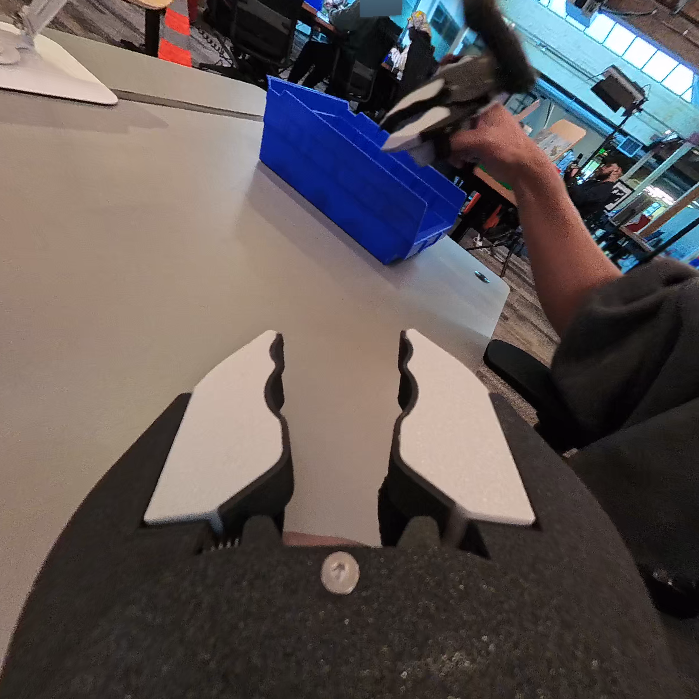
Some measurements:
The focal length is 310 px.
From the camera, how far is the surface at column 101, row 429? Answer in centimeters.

roughly 17 centimeters

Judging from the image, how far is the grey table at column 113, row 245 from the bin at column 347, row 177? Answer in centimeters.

roughly 29 centimeters

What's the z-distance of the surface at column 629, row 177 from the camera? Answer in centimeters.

roughly 513 centimeters

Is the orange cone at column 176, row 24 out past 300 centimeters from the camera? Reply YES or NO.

NO

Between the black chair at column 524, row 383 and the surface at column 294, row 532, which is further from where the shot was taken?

the black chair at column 524, row 383

